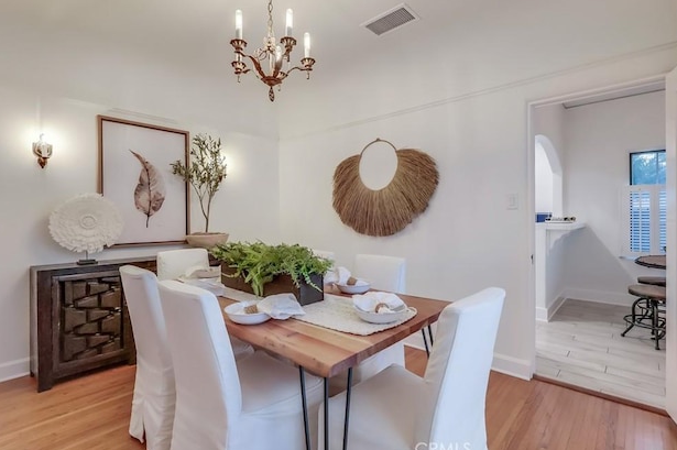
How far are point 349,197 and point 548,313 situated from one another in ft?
8.82

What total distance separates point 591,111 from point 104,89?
5.98 m

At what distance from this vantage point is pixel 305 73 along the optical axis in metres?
3.75

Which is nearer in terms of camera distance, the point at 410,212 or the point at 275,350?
the point at 275,350

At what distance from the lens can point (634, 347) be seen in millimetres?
3099

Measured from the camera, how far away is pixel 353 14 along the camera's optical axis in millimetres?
2657

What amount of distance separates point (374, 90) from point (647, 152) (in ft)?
12.7

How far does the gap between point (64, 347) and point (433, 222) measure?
304cm

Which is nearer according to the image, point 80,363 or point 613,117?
point 80,363

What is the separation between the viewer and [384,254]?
3.46 m

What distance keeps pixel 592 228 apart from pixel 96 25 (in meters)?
6.14

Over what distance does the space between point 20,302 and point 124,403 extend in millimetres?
1241

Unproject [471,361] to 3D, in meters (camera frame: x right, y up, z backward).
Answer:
(0.47, -0.48, -1.21)

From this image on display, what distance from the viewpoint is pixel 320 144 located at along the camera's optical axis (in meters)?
4.06

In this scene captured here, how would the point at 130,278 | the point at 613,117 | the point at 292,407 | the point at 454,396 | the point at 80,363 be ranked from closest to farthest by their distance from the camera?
the point at 454,396, the point at 292,407, the point at 130,278, the point at 80,363, the point at 613,117

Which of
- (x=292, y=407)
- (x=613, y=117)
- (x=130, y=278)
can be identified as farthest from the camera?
(x=613, y=117)

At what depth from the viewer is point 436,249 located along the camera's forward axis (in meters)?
3.10

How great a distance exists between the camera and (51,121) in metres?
2.77

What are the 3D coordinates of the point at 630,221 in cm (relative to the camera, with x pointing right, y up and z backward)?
(387, 4, -458)

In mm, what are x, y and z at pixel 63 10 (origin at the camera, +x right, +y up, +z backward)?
(-2007, 1567, -2549)

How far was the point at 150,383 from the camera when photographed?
179 cm

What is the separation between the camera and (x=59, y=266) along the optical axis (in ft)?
8.52

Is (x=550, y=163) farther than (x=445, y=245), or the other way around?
(x=550, y=163)
